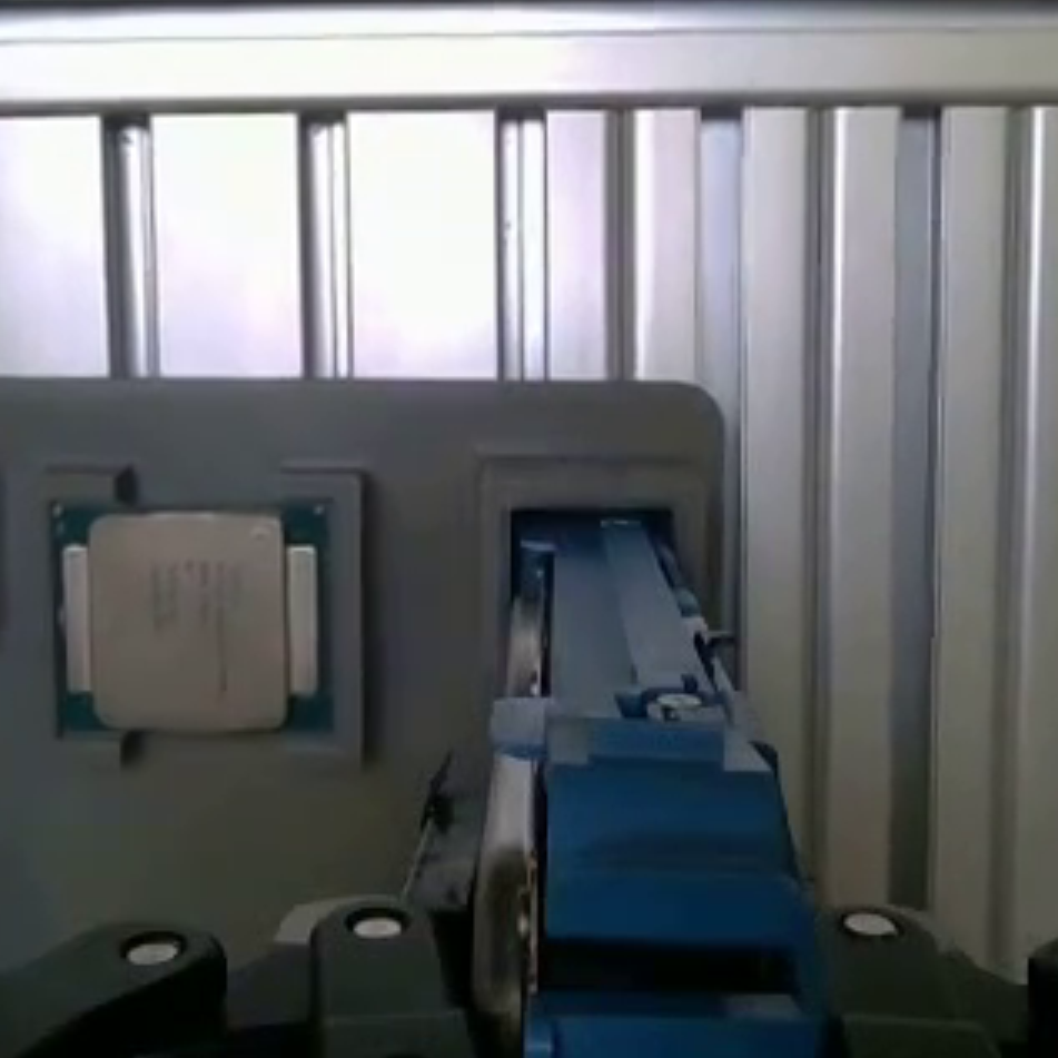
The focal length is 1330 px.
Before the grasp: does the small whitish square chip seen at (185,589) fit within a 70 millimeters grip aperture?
yes
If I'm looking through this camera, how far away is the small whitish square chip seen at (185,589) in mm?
about 248 millimeters
